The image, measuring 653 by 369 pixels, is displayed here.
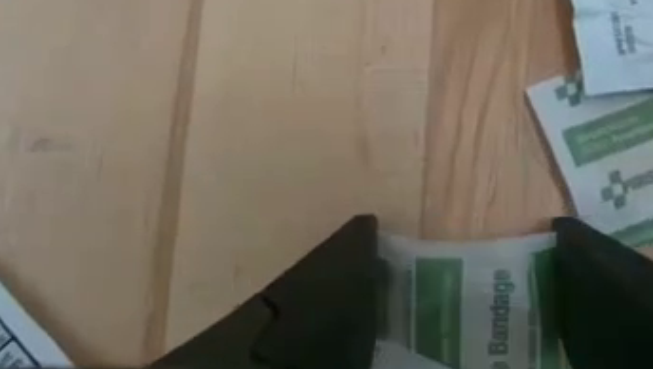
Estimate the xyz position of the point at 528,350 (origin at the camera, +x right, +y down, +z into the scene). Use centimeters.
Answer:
(3.6, 2.9, 10.8)

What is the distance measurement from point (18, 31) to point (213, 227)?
2.06 inches

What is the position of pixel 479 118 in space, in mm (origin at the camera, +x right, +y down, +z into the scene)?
(28, -12, 110)

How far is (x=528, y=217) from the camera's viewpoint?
10.9 centimetres

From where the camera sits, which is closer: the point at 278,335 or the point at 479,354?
the point at 278,335

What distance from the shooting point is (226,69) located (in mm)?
116

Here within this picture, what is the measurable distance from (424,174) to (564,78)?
31mm

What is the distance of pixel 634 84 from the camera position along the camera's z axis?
0.106 m

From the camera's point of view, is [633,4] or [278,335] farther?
[633,4]

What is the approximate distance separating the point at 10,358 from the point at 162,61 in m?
0.058

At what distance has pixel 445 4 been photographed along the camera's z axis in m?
0.112

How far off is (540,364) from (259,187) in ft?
0.193

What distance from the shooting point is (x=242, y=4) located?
0.117 meters

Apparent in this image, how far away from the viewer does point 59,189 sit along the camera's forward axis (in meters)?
0.119

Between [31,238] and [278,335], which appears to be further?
[31,238]

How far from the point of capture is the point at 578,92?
108mm

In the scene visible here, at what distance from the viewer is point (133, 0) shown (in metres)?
0.119

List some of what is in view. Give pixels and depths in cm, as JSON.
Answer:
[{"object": "bench", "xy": [141, 77], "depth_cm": 11.8}]
